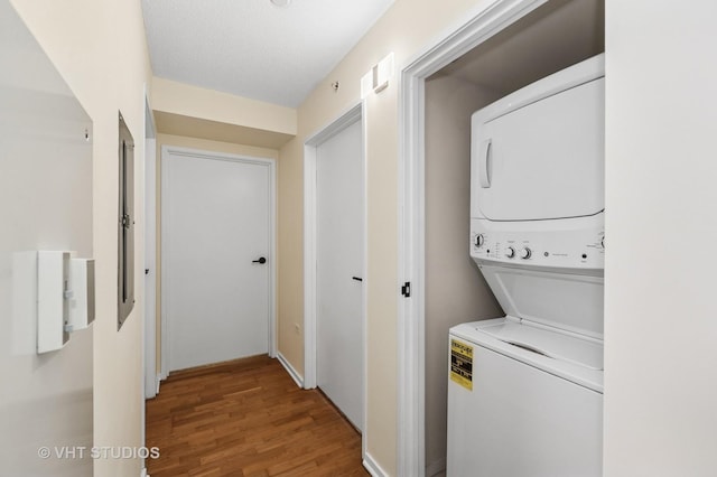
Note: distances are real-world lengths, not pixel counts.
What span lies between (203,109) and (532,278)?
2508 mm

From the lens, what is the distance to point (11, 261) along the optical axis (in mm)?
340

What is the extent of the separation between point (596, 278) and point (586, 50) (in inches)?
47.2

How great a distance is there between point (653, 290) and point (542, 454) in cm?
71

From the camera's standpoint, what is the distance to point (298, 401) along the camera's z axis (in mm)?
2480

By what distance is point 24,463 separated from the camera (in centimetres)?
35

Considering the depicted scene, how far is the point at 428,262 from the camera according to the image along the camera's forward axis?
1.67m

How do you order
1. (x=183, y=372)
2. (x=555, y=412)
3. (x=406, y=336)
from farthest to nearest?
(x=183, y=372) → (x=406, y=336) → (x=555, y=412)

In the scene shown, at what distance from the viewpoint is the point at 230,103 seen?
2.61 m

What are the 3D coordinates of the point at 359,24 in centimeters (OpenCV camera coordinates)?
(0, -117, 178)

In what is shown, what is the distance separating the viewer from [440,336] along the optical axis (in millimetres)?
1724

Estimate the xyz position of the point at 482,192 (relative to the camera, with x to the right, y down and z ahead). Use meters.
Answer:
(0.57, -0.22, 1.52)

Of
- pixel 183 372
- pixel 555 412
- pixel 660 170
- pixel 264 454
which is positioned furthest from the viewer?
pixel 183 372

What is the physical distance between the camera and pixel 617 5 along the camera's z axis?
751mm

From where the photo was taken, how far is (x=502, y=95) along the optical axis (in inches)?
80.0

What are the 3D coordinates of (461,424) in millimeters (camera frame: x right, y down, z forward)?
(438, 797, 1399)

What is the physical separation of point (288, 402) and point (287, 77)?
2385mm

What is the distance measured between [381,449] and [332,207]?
61.4 inches

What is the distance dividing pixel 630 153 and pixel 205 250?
10.3ft

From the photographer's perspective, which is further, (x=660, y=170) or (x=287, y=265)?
(x=287, y=265)

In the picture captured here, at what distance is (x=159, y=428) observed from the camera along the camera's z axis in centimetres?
213

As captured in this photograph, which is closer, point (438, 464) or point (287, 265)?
point (438, 464)

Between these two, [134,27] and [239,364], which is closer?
[134,27]
